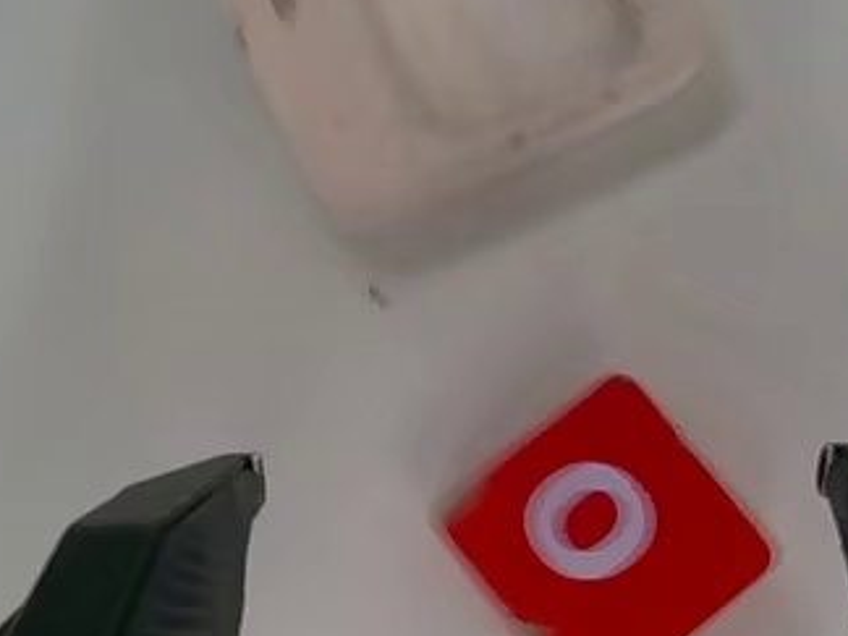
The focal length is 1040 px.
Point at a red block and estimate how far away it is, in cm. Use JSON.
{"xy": [600, 530], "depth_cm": 14.5}
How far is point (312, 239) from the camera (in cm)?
17.3
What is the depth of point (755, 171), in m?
0.172
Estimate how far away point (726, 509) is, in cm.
14.5
